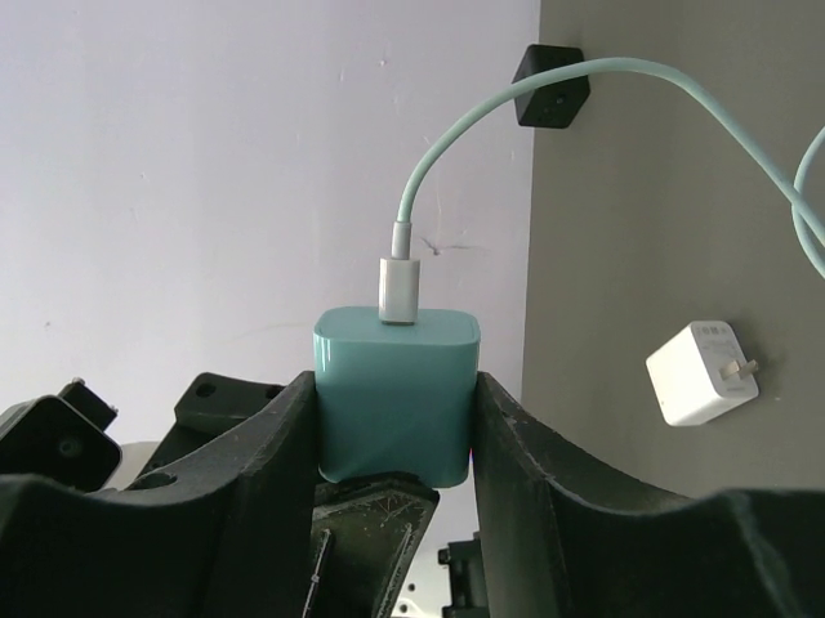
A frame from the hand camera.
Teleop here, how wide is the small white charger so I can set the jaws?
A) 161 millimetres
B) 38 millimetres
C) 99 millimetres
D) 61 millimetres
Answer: D
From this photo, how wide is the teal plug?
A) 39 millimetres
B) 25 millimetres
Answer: A
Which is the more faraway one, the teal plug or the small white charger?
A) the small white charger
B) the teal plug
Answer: A
